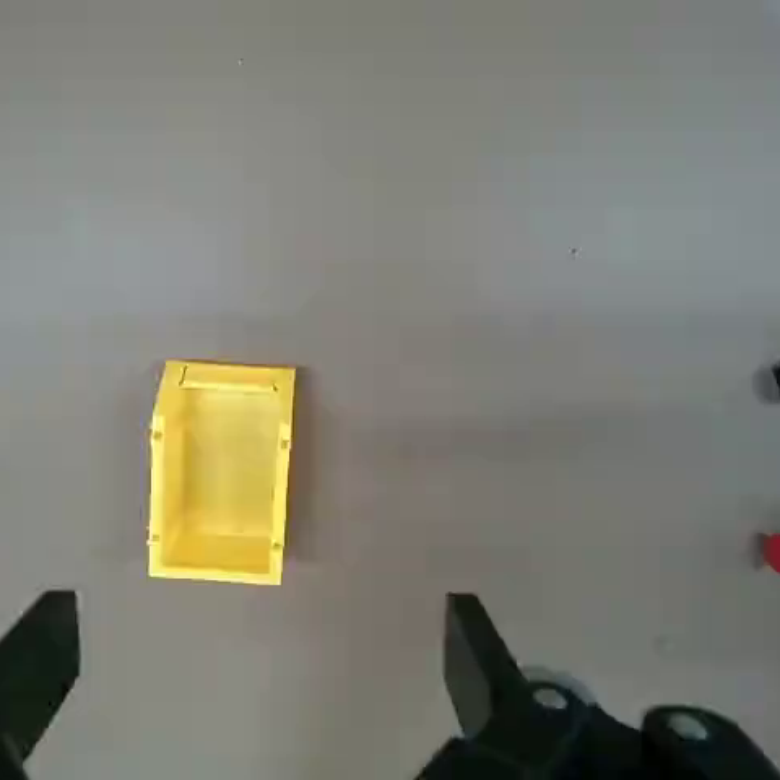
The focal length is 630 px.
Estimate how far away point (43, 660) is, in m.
0.122
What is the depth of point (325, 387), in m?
0.582
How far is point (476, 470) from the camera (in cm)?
59.3
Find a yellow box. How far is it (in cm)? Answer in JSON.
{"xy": [221, 421], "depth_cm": 58.7}
